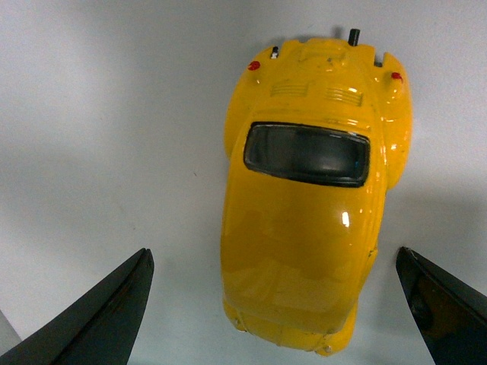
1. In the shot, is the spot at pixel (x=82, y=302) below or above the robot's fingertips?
below
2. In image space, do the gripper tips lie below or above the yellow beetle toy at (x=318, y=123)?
below
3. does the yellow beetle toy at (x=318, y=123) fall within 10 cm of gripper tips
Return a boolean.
true
